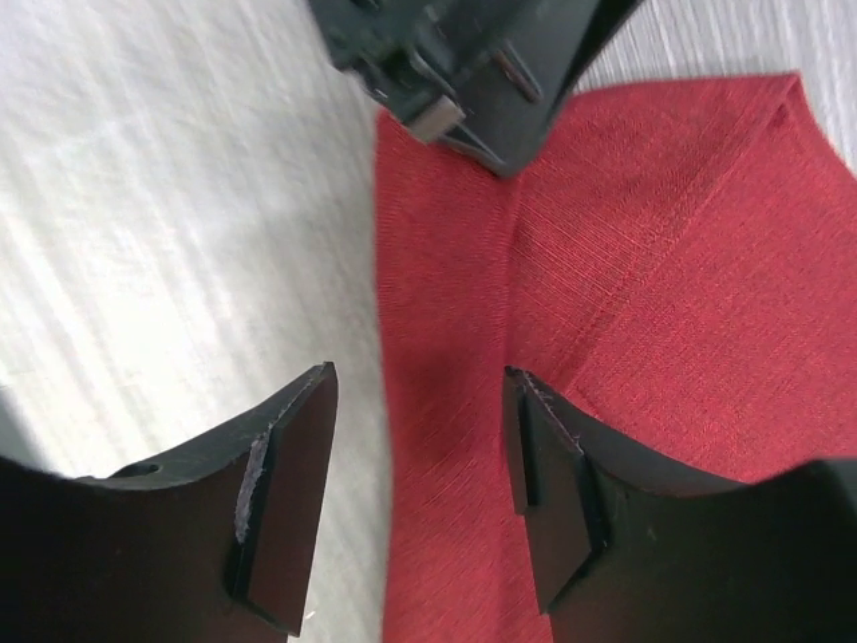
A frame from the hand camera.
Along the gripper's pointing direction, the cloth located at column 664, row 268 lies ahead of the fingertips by 2.6 inches.
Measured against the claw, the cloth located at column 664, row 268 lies right.
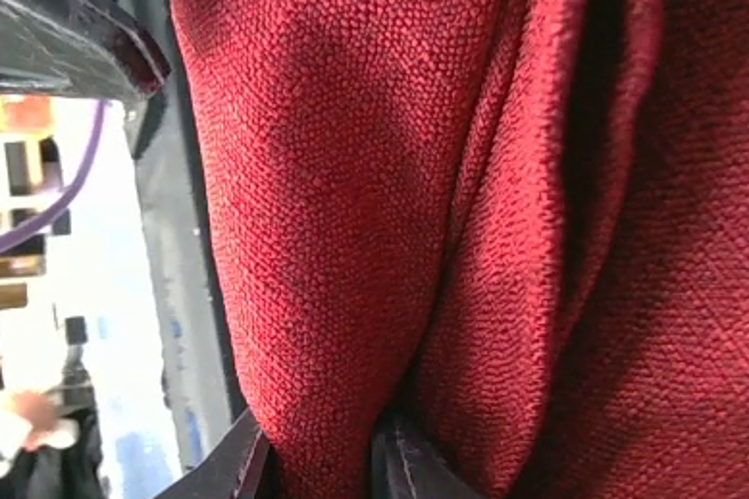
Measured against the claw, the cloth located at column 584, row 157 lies right.
